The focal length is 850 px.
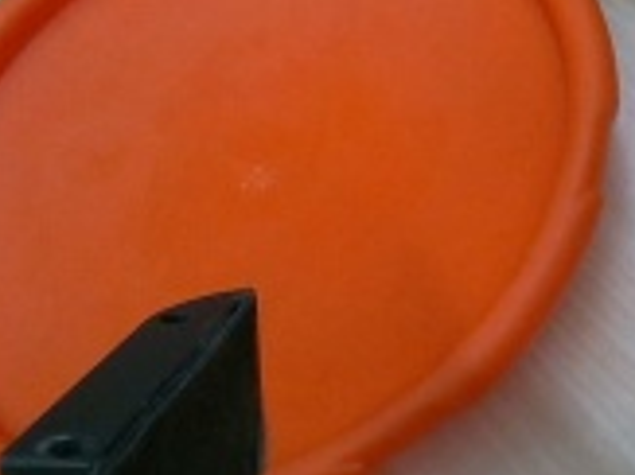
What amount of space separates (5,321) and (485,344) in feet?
0.337

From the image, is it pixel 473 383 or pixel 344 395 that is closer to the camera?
pixel 473 383

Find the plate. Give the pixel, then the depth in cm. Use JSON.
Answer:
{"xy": [262, 161], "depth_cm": 18.5}

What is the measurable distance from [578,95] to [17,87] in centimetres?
13.1

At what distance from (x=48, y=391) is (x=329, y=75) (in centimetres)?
8.5

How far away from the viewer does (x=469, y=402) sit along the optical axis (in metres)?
0.132

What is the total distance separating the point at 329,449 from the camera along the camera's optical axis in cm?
13.4

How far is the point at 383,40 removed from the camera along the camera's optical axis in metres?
0.185

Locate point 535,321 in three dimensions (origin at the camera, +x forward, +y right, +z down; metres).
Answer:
(0.132, 0.035, 0.013)

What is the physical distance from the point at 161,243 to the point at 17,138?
0.152ft

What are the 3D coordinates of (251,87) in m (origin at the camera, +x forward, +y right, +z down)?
(0.194, -0.013, -0.033)

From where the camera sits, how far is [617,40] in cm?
17.1

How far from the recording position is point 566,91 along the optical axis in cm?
15.2

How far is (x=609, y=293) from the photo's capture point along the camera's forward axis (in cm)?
14.8

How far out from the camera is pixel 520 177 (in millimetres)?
155

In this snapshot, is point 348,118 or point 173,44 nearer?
point 348,118

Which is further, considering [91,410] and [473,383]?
[473,383]

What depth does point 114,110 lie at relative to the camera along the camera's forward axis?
0.202 meters
